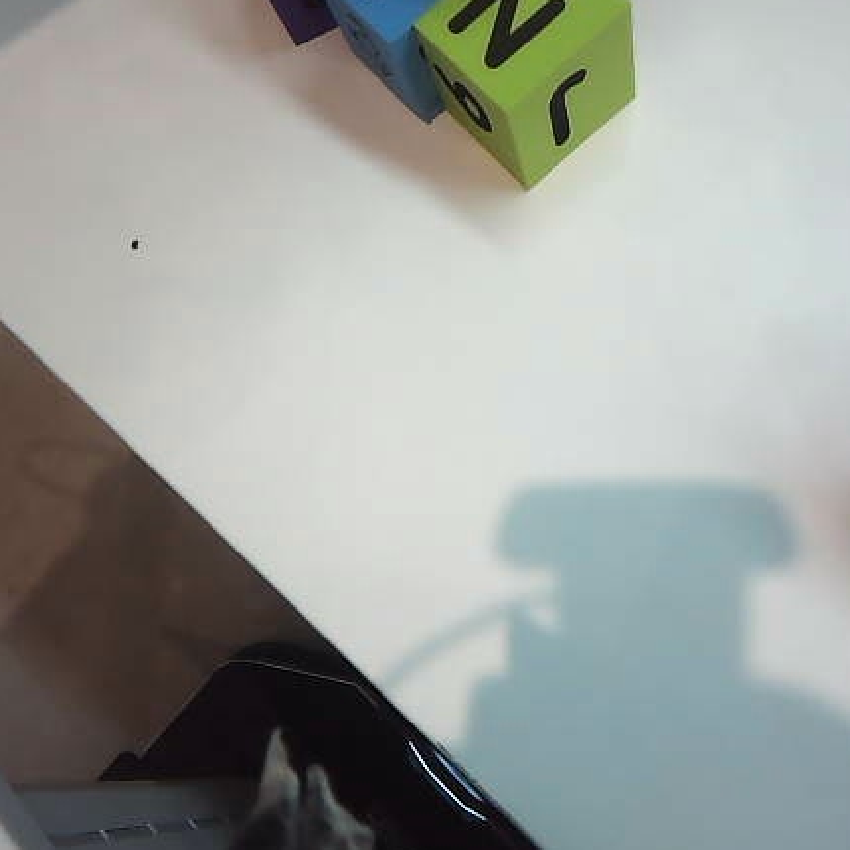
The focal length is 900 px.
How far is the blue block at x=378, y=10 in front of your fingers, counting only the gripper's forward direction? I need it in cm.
27.6
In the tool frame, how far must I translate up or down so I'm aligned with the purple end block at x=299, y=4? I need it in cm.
4.5 up
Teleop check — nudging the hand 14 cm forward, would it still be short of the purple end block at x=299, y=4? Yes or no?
Yes.
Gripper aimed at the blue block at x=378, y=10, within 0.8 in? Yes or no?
No.
